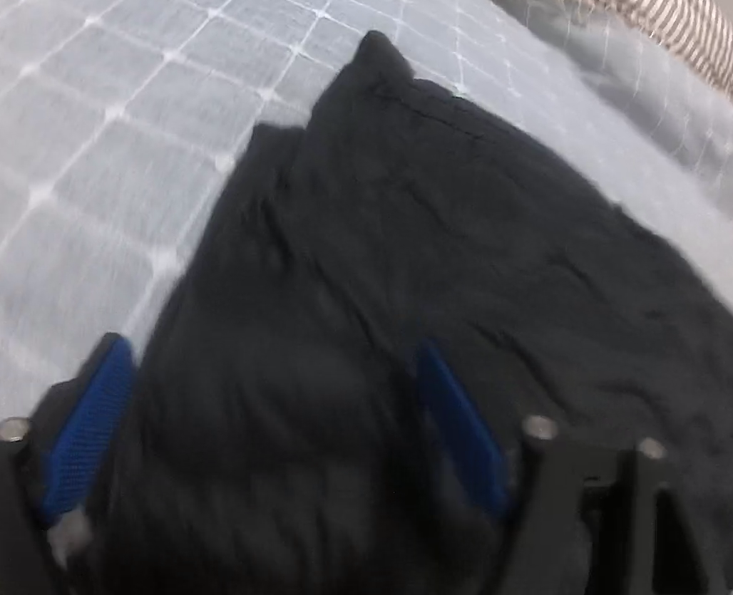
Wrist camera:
Query: Which is farther from the spot the photo was taken from, the point at [418, 12] or the point at [557, 35]?
Result: point at [557, 35]
Query: What's the distance from my viewpoint to the point at [582, 123], in millimeters? Just the number.
Result: 487
Query: What's the depth of the point at [450, 9] in this frame, in millimeters? Just the number.
Result: 480
Query: how far apart the point at [582, 123] and the point at [18, 266]
Use millimeters. Just the number.
Result: 588
Query: does the camera sit more than 200 mm from the point at [552, 79]
Return a boolean.
Result: true
Query: How far is the point at [516, 5] from me, looking through this camera, in millimeters? Just the number.
Result: 573
Query: Depth of the point at [18, 266] from the viewer, in millimeters? Just the number.
Result: 143
